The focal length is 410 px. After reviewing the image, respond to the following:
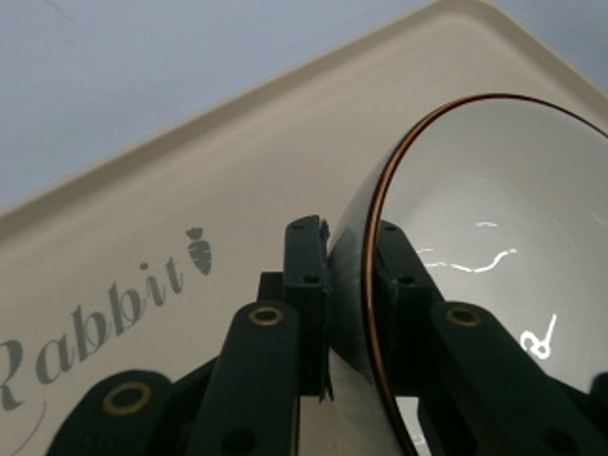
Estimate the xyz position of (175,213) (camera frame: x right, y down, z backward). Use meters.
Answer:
(-0.052, -0.006, -0.166)

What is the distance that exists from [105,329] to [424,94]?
0.657 feet

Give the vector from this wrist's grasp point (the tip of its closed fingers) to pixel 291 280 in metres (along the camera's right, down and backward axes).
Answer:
(-0.010, 0.001, 0.044)

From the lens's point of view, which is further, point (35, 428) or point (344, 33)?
point (344, 33)

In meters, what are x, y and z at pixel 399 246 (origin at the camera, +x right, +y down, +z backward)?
(0.018, 0.003, -0.078)

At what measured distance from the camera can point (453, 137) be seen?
10.7 centimetres

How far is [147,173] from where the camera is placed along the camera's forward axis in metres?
0.169

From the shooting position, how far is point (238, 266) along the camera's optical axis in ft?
0.534

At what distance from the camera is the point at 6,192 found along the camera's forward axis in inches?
6.13

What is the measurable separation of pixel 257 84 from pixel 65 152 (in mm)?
89

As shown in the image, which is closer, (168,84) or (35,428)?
(35,428)

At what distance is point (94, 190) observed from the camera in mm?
158

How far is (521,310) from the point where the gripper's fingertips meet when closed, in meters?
0.066

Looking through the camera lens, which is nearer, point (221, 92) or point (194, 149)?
point (194, 149)

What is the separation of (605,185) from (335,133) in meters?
0.119

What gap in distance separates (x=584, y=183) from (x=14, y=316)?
0.181 m

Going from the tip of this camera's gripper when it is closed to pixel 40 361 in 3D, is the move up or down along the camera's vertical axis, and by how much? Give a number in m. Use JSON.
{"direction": "down", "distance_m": 0.036}

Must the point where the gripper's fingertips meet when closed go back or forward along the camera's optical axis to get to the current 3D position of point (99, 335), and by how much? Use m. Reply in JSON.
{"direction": "forward", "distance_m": 0.026}

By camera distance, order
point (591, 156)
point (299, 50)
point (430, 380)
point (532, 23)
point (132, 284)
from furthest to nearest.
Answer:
point (532, 23)
point (299, 50)
point (132, 284)
point (591, 156)
point (430, 380)

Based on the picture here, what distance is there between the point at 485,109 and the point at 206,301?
0.112 m

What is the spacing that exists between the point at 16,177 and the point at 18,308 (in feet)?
0.179

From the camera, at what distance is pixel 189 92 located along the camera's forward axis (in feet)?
0.649

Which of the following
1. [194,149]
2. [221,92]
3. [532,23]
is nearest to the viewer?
[194,149]

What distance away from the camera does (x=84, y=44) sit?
0.196m

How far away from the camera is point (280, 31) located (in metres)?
0.232

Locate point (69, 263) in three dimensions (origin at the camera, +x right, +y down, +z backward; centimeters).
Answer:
(-8.5, 1.3, -14.7)

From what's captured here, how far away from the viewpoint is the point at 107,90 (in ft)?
0.615
